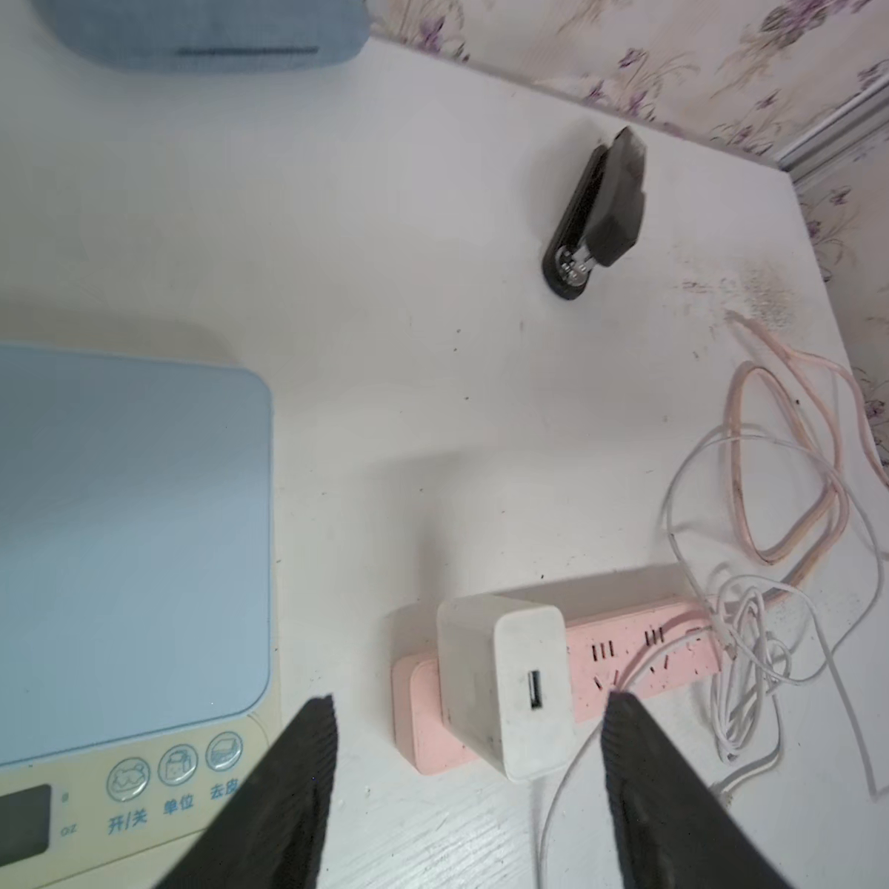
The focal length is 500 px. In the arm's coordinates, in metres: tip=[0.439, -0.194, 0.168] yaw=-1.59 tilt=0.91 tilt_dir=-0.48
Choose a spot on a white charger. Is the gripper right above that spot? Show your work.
White charger: at (505, 677)
Where the gripper would land: (305, 658)
Offset right in the image: about 0.054 m
Offset up in the image: about -0.002 m
Image right, in the arm's axes = (cos(yaw), sin(yaw)) = (cos(-1.59), sin(-1.59)) = (-0.019, -1.000)
Image up, in the arm's axes = (-sin(yaw), cos(yaw)) = (1.000, -0.019)
Move = offset right * image right + offset up * image up = 0.054 * (-0.019, -1.000) + (-0.002) * (1.000, -0.019) = (-0.003, -0.054) m
Goal = tip + move = (0.439, -0.194) + (-0.003, -0.054) = (0.436, -0.248) m
Length of the move = sqrt((-0.003)^2 + (-0.054)^2) = 0.054 m
Lined up (within 0.02 m)? 0.054 >= 0.02, so no
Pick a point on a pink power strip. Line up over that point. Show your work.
Pink power strip: at (609, 640)
Where the gripper would land: (305, 658)
Offset right in the image: about 0.160 m
Offset up in the image: about 0.004 m
Image right, in the arm's axes = (cos(yaw), sin(yaw)) = (cos(-1.59), sin(-1.59)) = (-0.019, -1.000)
Image up, in the arm's axes = (-sin(yaw), cos(yaw)) = (1.000, -0.019)
Move = offset right * image right + offset up * image up = 0.160 * (-0.019, -1.000) + 0.004 * (1.000, -0.019) = (0.001, -0.160) m
Goal = tip + move = (0.439, -0.194) + (0.001, -0.160) = (0.440, -0.354) m
Length of the move = sqrt(0.001^2 + (-0.160)^2) = 0.160 m
Lined up before the move (within 0.02 m)? 0.160 >= 0.02, so no
